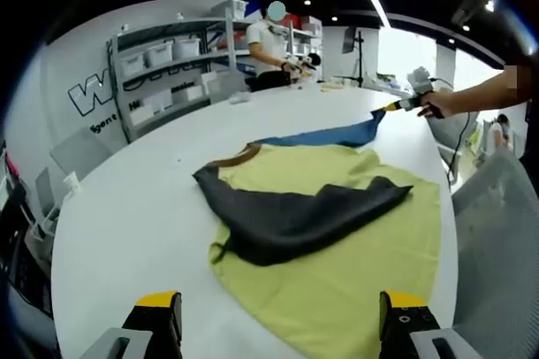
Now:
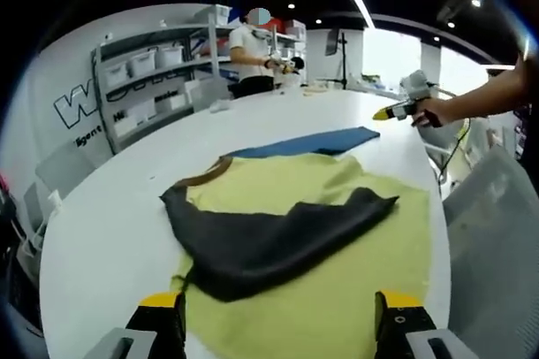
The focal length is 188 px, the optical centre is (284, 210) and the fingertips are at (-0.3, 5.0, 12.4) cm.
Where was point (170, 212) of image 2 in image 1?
[204, 189]
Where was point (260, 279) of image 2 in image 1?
[295, 246]
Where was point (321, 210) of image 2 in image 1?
[345, 192]
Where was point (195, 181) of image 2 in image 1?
[226, 163]
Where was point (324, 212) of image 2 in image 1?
[348, 195]
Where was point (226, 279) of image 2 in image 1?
[263, 246]
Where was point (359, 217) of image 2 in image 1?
[379, 200]
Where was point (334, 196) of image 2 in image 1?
[356, 182]
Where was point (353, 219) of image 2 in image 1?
[374, 201]
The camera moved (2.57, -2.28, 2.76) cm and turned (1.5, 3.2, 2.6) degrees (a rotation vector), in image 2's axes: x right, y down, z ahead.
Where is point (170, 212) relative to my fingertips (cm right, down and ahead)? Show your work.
Match in image 1: (204, 189)
Lens distortion: too large to triangulate
Depth ≈ 23.9 cm
Right of the camera ≈ -16.7 cm
Down from the camera ≈ 0.4 cm
From the fingertips = (right, down, depth) − fingertips = (-16.7, 0.4, 23.9) − (-0.3, 5.0, 12.4) = (-16.4, -4.6, 11.5) cm
Between the fingers? no
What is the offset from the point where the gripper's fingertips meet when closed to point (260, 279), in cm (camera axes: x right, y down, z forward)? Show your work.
Match in image 1: (295, 246)
Lens distortion: too large to triangulate
Depth ≈ 17.0 cm
Right of the camera ≈ -2.3 cm
Down from the camera ≈ 6.6 cm
From the fingertips = (right, down, depth) − fingertips = (-2.3, 6.6, 17.0) − (-0.3, 5.0, 12.4) = (-2.0, 1.6, 4.6) cm
Between the fingers? no
